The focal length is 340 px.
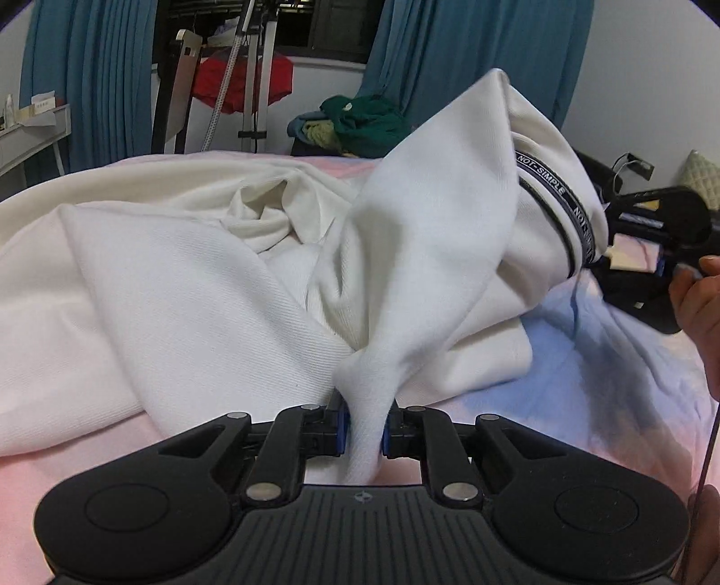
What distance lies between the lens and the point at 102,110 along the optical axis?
1187mm

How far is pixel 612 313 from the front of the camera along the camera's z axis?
0.308 m

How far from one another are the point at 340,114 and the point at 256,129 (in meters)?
0.416

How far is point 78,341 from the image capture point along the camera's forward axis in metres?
0.164

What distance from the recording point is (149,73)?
1.177 meters

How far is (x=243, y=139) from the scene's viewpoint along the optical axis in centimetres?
124.4

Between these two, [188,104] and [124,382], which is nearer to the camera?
[124,382]

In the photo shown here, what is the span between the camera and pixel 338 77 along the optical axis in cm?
150.8

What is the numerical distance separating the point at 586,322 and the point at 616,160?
78.12 inches

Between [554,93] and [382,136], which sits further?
[554,93]

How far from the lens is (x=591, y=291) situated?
13.18 inches

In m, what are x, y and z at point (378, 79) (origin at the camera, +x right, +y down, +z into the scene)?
(0.094, -1.219, 1.486)

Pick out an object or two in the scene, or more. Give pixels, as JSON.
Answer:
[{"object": "white knit garment", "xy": [188, 279]}, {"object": "pink-and-blue bedsheet", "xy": [607, 360]}]

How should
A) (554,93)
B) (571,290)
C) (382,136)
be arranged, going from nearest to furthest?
(571,290) < (382,136) < (554,93)

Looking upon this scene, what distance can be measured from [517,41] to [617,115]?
0.748 meters

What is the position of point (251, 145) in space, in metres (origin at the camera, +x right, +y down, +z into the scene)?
(-0.445, -0.673, 1.214)

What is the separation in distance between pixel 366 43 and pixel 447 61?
1.592ft

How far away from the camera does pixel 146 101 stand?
49.98 inches
